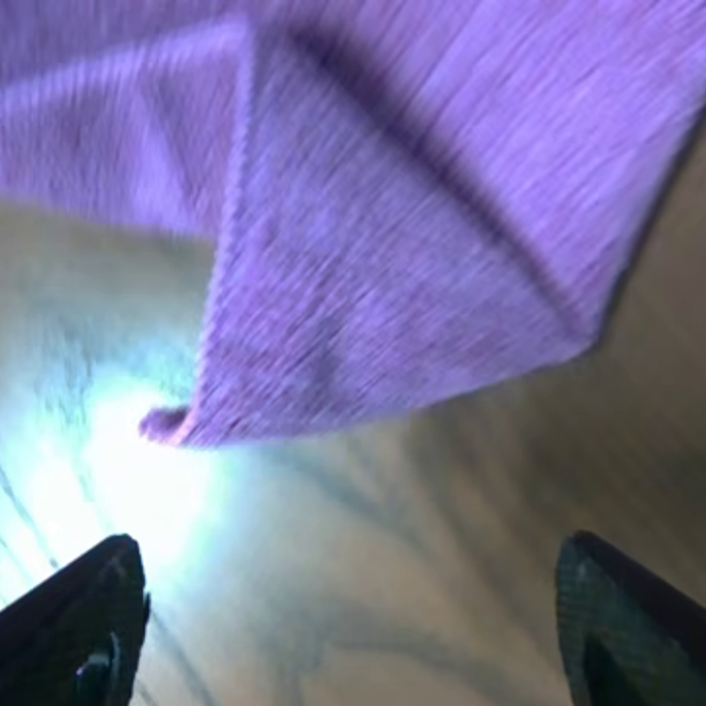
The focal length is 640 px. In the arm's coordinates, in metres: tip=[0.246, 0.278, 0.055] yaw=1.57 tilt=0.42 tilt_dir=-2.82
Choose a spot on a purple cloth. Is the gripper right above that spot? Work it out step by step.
Purple cloth: at (414, 148)
Where the gripper would land: (379, 480)
Offset right in the image ≈ 0.009 m
Offset up in the image ≈ 0.081 m
Image right, in the arm's axes = (cos(yaw), sin(yaw)) = (cos(1.57), sin(1.57)) = (0.001, 1.000)
Image up, in the arm's axes = (-sin(yaw), cos(yaw)) = (-1.000, 0.001)
Move = offset right × image right + offset up × image up = 0.009 × (0.001, 1.000) + 0.081 × (-1.000, 0.001) = (-0.081, 0.009) m
Goal = tip + move = (0.246, 0.278) + (-0.081, 0.009) = (0.165, 0.287) m
Length of the move = √((-0.081)² + 0.009²) = 0.081 m
Lined up (within 0.02 m)? 0.081 ≥ 0.02, so no
